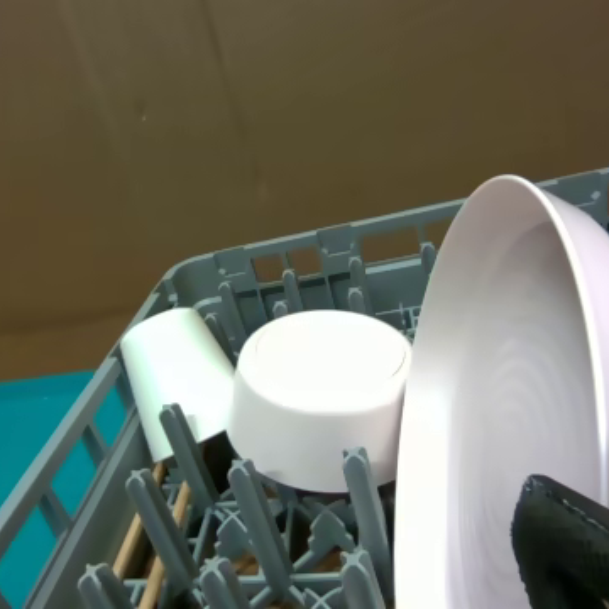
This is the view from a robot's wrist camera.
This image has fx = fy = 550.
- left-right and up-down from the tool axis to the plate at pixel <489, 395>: Right by 10 cm; down by 6 cm.
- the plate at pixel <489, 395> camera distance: 23 cm.
